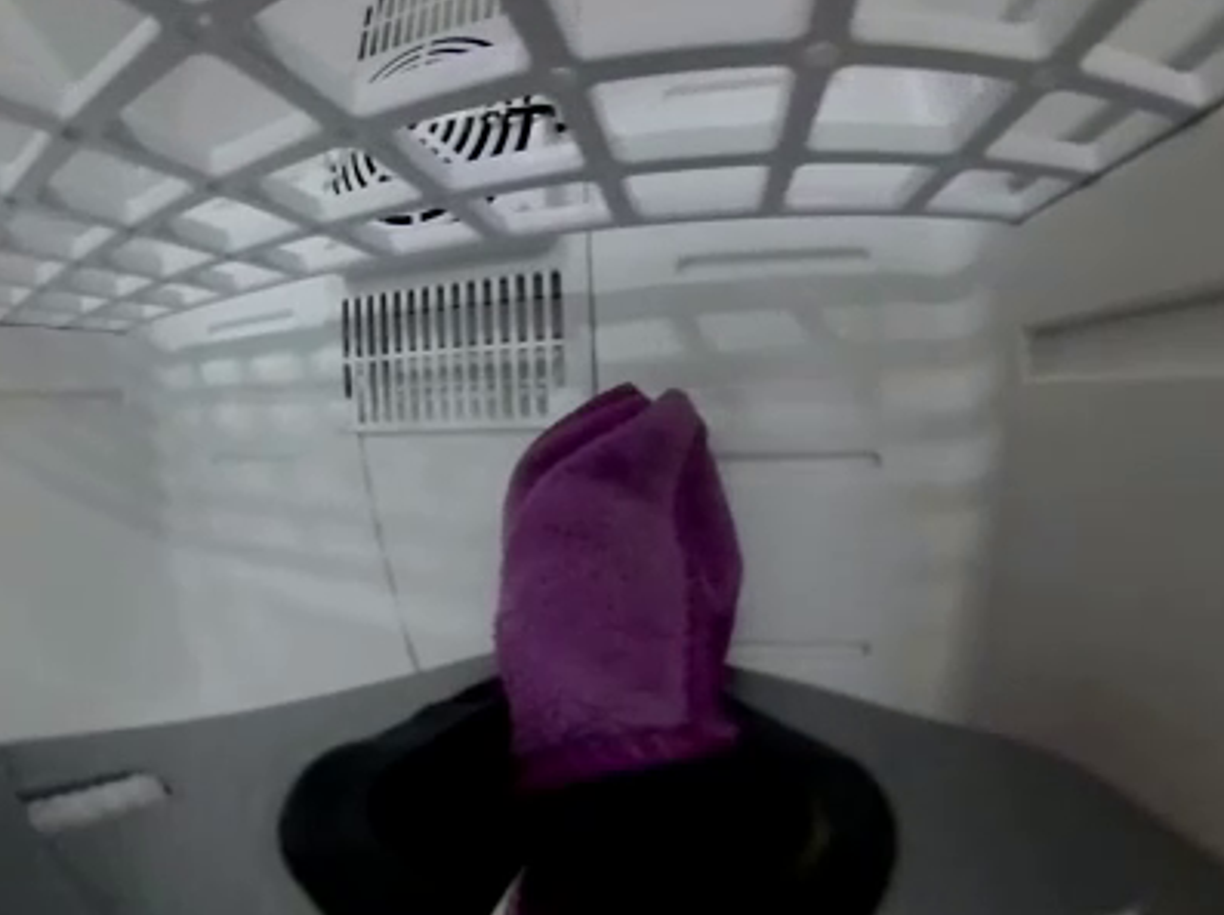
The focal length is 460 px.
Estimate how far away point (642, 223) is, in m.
0.114
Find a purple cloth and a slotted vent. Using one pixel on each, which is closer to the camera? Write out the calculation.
Purple cloth: pixel (621, 549), depth ≈ 9.3 cm
Slotted vent: pixel (470, 352), depth ≈ 14.8 cm
Compare the depths: 9.3 < 14.8
Closer to the camera: purple cloth
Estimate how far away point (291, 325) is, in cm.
16.3
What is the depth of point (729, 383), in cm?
13.0
